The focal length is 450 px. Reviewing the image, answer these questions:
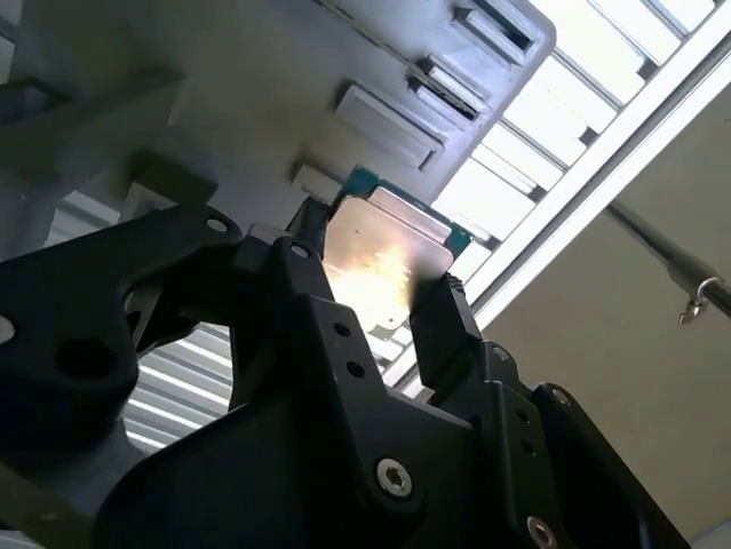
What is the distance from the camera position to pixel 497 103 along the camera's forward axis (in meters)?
0.231

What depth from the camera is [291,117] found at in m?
0.234

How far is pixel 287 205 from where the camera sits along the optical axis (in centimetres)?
26.0

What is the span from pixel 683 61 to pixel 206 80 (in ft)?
0.793

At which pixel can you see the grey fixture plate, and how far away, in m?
(286, 69), 0.221 m

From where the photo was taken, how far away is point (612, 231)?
118.5 cm

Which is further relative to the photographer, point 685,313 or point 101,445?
point 685,313

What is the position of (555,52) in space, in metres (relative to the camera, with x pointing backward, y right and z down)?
(-0.225, 0.095, -0.112)

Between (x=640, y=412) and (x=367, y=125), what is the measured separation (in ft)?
5.690

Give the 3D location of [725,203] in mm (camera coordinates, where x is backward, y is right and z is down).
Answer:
(-1174, 943, -187)

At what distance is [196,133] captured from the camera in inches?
9.33

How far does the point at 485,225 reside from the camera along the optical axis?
277 millimetres

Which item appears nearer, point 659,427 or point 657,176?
point 657,176

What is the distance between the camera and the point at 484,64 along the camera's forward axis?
22.1 centimetres

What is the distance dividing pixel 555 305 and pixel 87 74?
1.302 meters

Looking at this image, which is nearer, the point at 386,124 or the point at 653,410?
the point at 386,124

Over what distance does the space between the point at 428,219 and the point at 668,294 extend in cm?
144.2

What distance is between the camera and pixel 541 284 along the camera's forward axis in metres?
1.270

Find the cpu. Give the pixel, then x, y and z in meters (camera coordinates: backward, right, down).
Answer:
(382, 255), at (-0.140, 0.005, -0.006)
